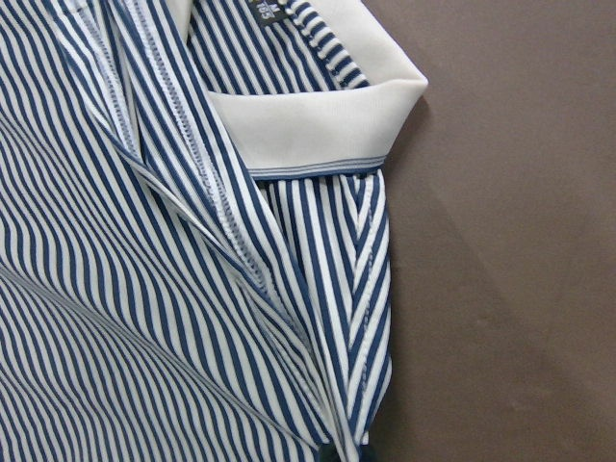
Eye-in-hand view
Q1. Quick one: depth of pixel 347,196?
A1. 19.8cm

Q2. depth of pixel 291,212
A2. 20.3cm

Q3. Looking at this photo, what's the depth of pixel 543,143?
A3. 18.5cm

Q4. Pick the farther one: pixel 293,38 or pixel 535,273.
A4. Pixel 293,38

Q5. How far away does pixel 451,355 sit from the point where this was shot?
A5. 18.9cm

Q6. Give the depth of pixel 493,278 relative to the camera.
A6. 18.7cm

